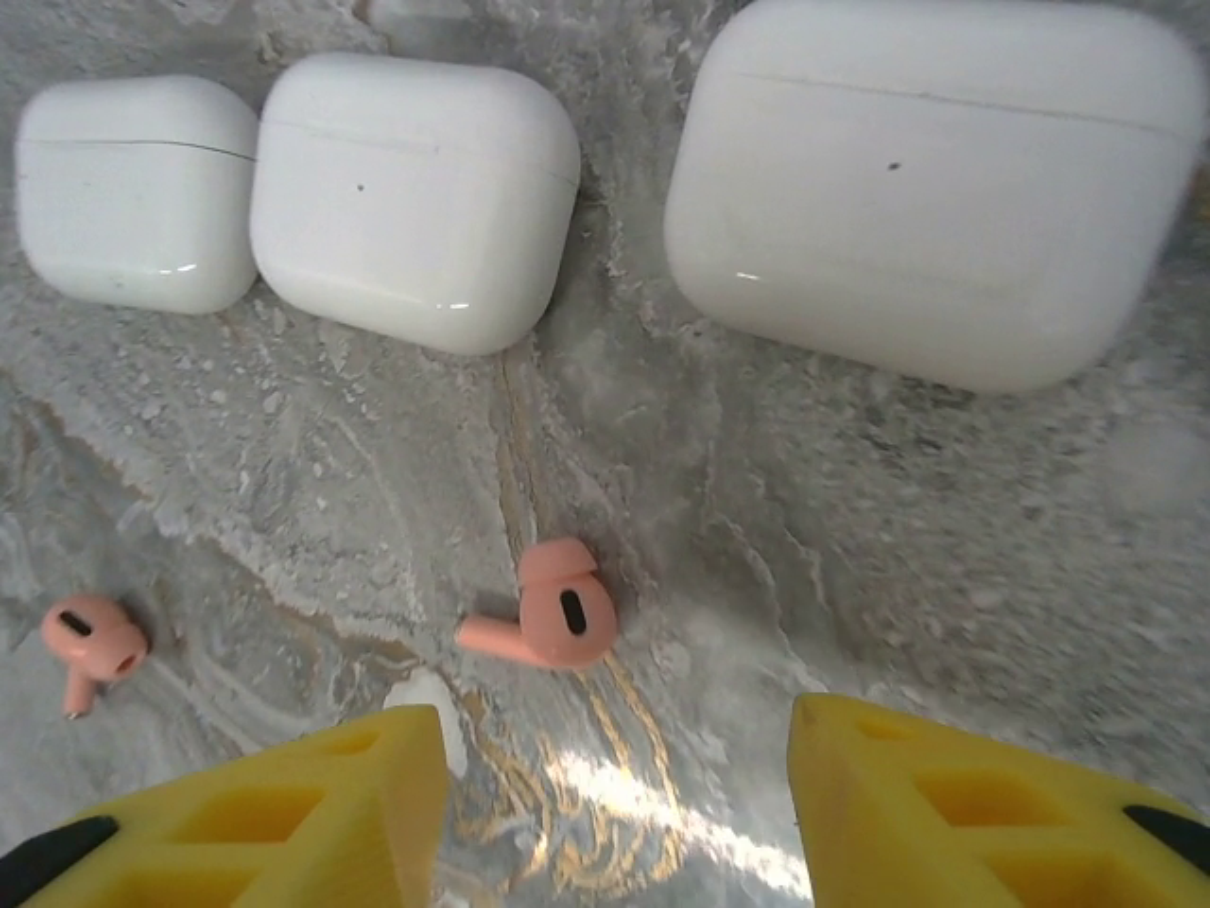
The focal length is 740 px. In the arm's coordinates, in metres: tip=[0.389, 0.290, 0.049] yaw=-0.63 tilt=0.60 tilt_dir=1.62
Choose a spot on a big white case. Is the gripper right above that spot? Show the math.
Big white case: pixel (934, 188)
Spot straight below the gripper: (688, 669)
Offset right in the picture ≈ 0.037 m
Offset up in the picture ≈ 0.066 m
Picture right, in the arm's axes = (cos(yaw), sin(yaw)) = (cos(-0.63), sin(-0.63)) = (0.808, -0.589)
Picture up, in the arm's axes = (-sin(yaw), cos(yaw)) = (0.589, 0.808)
Move = offset right · picture right + offset up · picture up = 0.037 · (0.808, -0.589) + 0.066 · (0.589, 0.808) = (0.069, 0.032) m
Target = tip + move = (0.389, 0.290) + (0.069, 0.032) = (0.458, 0.322) m
Length of the move = √(0.069² + 0.032²) = 0.076 m
Lined up (within 0.02 m)? 0.076 ≥ 0.02, so no
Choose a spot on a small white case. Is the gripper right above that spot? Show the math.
Small white case: pixel (137, 188)
Spot straight below the gripper: (688, 669)
Offset right in the picture ≈ -0.100 m
Offset up in the picture ≈ 0.087 m
Picture right, in the arm's axes = (cos(yaw), sin(yaw)) = (cos(-0.63), sin(-0.63)) = (0.808, -0.589)
Picture up, in the arm's axes = (-sin(yaw), cos(yaw)) = (0.589, 0.808)
Move = offset right · picture right + offset up · picture up = -0.100 · (0.808, -0.589) + 0.087 · (0.589, 0.808) = (-0.030, 0.129) m
Target = tip + move = (0.389, 0.290) + (-0.030, 0.129) = (0.359, 0.419) m
Length of the move = √((-0.030)² + 0.129²) = 0.132 m
Lined up (within 0.02 m)? 0.132 ≥ 0.02, so no
